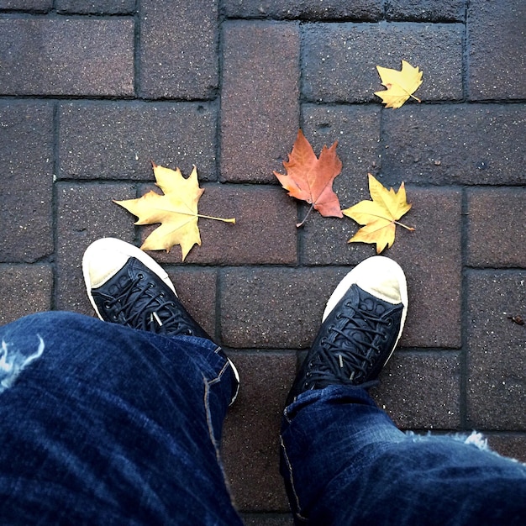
I'd like to know the width of the black sneaker near column 136, row 291. No need to be exact.
=> 10 centimeters
Let me know the depth of the black sneaker near column 136, row 291. No need to be exact.
=> 99 centimeters
Edge to edge, how wide is the orange maple leaf near column 312, row 176? No need to be exact.
=> 8 centimeters
distance camera the leaf stem near column 216, row 218
No need to be exact.
=> 99 centimeters
Looking at the yellow maple leaf near column 170, row 211, how wide is it? No need to be exact.
=> 12 centimeters
